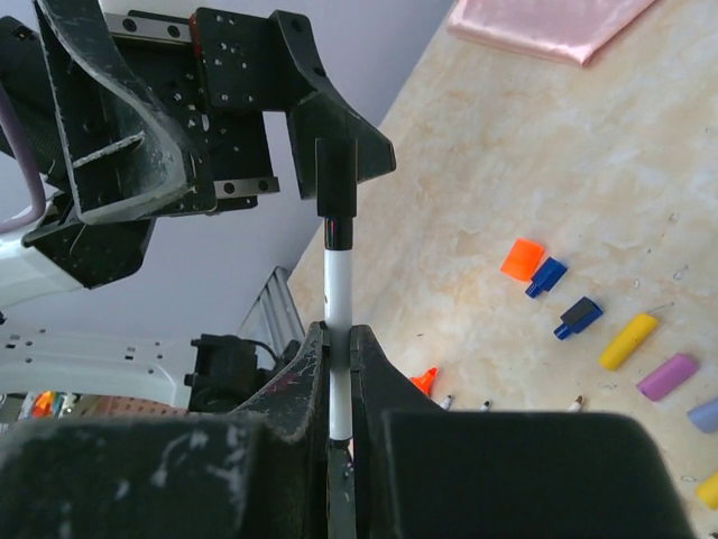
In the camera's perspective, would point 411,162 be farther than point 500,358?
Yes

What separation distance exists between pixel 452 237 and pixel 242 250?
1.490 feet

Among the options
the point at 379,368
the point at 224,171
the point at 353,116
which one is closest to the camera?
the point at 379,368

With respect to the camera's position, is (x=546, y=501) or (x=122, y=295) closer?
(x=546, y=501)

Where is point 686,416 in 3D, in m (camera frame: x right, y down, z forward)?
(0.179, 0.078, 0.238)

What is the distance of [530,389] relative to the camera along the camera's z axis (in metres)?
0.319

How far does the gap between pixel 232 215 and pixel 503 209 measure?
0.490 meters

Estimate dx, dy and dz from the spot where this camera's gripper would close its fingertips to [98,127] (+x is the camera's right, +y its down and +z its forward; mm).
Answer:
(-104, -80, 30)

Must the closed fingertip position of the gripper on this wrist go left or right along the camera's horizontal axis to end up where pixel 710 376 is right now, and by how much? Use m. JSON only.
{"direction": "right", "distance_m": 0.194}

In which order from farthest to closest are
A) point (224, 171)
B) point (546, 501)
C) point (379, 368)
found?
point (224, 171), point (379, 368), point (546, 501)

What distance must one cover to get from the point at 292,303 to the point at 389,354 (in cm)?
28.3

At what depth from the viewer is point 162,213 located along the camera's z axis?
0.199 metres

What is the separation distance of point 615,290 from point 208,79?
0.920ft

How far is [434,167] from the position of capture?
0.519m

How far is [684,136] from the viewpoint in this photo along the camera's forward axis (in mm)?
292

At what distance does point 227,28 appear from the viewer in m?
0.223

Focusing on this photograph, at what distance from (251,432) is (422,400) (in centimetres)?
5.8

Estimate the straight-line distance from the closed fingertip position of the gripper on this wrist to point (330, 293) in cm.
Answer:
1.8

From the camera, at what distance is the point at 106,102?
17.7 cm

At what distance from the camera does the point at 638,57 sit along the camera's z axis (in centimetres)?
34.3

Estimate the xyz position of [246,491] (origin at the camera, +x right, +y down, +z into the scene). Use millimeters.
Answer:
(-8, 15, 31)

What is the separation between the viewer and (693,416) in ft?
0.745

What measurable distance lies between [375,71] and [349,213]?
0.650 m

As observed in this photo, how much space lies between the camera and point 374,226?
0.585m

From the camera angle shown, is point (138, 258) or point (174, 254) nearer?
point (138, 258)

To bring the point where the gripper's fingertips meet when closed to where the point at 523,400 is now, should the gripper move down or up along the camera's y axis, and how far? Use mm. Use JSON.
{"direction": "down", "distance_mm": 73}

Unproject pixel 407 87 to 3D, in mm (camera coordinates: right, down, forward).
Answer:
(73, -276, 651)
